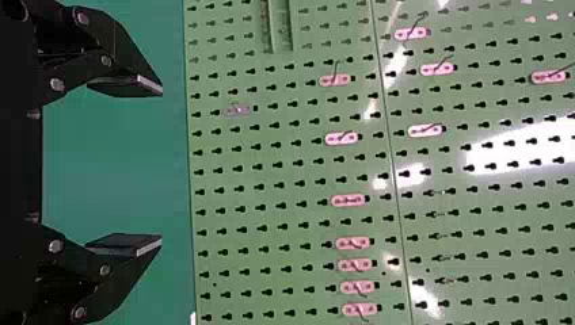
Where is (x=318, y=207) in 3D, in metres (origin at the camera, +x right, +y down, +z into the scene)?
(0.073, 0.101, 0.683)

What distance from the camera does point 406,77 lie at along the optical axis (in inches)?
27.85

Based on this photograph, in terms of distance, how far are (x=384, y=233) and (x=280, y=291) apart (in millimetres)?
273

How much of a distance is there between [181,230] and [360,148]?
0.472 metres

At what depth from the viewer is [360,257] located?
0.663 meters

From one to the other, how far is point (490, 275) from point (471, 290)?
54 mm

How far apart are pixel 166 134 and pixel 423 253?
2.216ft

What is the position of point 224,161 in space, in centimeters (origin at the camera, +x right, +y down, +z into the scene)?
(-15.2, -0.7, 71.4)

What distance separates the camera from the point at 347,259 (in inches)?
26.19

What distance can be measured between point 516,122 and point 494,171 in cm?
12.8

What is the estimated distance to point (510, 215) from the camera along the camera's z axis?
2.125 ft

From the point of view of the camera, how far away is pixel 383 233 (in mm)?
666

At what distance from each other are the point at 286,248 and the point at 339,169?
22.5 cm

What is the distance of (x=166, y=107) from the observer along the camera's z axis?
0.744m

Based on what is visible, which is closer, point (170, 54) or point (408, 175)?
point (408, 175)

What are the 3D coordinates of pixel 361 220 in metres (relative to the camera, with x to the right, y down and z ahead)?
(0.175, 0.131, 0.687)

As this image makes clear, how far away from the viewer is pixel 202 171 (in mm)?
732

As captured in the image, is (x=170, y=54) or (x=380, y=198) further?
(x=170, y=54)

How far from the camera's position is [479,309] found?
2.074 feet

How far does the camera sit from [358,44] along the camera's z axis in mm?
725

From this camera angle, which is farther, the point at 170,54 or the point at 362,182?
the point at 170,54
